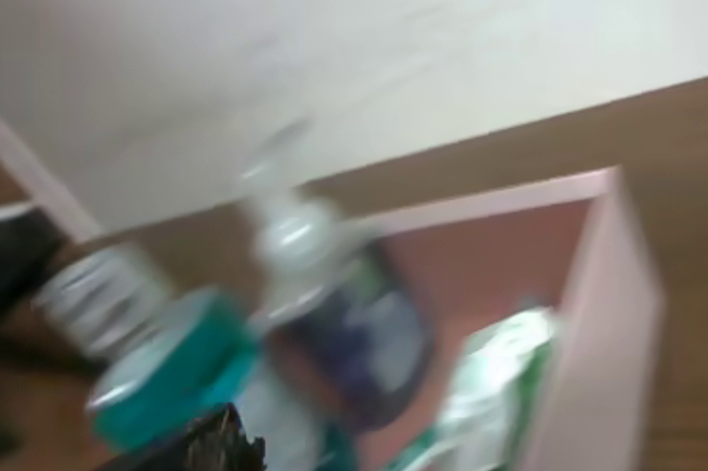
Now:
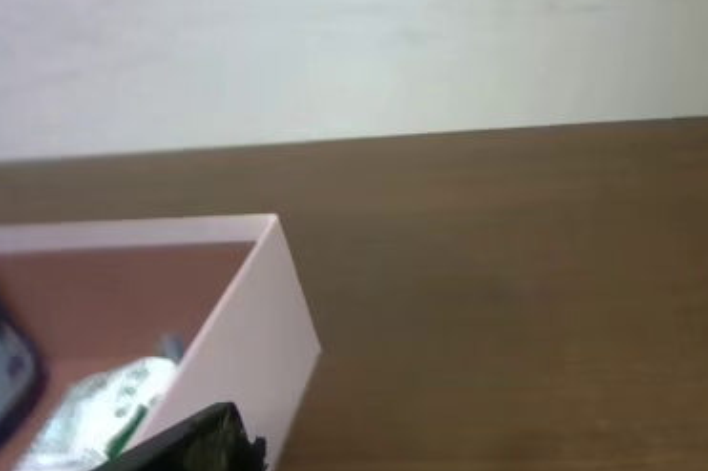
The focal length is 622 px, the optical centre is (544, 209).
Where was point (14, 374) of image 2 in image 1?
[418, 331]
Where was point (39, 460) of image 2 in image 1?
[455, 400]
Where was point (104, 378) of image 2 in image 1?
[488, 332]
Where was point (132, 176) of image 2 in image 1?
[458, 161]
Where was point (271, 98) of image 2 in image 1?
[561, 68]
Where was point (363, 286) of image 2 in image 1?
[688, 235]
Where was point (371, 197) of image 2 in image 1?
[673, 147]
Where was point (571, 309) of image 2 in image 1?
out of view
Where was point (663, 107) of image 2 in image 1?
out of view
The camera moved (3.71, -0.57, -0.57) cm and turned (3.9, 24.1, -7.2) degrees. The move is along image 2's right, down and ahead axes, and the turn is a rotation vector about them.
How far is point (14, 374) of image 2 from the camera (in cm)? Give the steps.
Same point in image 1: (418, 331)
Lens distortion: too large to triangulate
Depth by eye ≈ 31.4 cm
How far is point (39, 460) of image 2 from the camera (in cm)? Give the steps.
Same point in image 1: (455, 400)
Lens distortion: too large to triangulate
Depth by eye ≈ 24.6 cm
